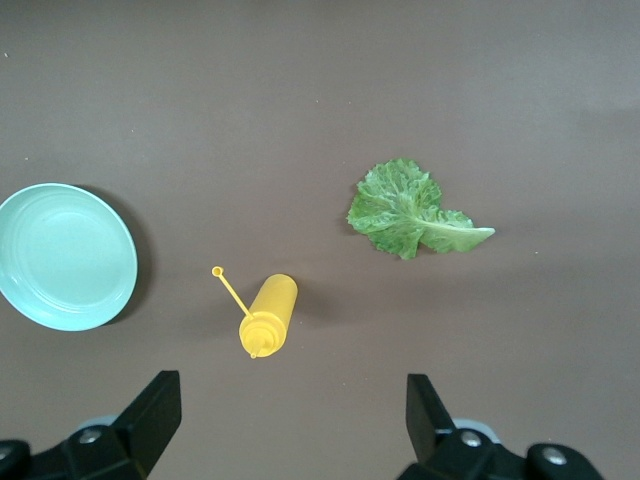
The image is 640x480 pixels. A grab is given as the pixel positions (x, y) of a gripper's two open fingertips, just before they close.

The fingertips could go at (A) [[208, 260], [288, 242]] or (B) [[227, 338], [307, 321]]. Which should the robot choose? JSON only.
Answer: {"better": "B", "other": "off_balance"}

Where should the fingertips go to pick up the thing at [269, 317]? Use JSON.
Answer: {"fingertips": [[230, 344], [298, 301]]}

